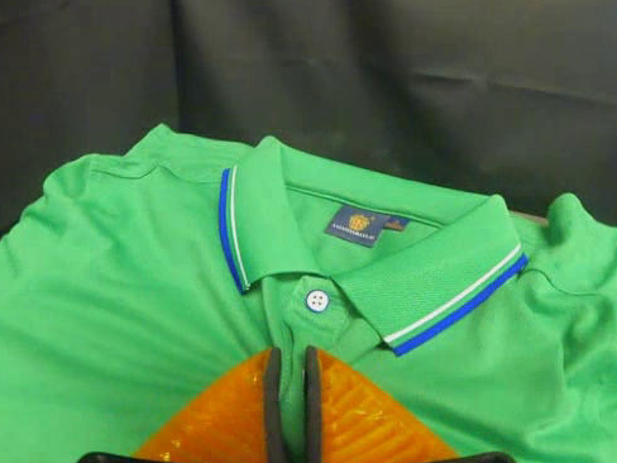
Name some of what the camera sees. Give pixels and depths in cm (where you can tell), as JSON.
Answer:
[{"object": "white button", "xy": [316, 301]}, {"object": "green polo shirt", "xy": [115, 318], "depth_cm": 17.4}]

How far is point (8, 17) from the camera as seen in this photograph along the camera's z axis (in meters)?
0.385

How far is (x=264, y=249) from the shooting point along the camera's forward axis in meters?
0.191

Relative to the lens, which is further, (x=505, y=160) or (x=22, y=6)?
(x=505, y=160)

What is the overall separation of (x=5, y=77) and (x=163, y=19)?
0.327m

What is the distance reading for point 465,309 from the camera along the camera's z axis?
0.564ft

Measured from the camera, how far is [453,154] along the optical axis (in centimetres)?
77.3

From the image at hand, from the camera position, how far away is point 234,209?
0.210 meters

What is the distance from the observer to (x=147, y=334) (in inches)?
6.67

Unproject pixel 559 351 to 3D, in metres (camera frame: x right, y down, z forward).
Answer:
(0.108, 0.062, 0.148)

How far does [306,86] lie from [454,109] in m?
0.289

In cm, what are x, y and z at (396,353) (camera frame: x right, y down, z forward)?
(3.6, 5.8, 16.0)

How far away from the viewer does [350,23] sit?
660mm

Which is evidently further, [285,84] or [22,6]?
[285,84]

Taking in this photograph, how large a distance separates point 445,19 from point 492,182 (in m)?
0.379

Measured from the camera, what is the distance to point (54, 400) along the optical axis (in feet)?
0.441

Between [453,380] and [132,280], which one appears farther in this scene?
[132,280]

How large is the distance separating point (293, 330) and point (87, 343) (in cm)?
9.3
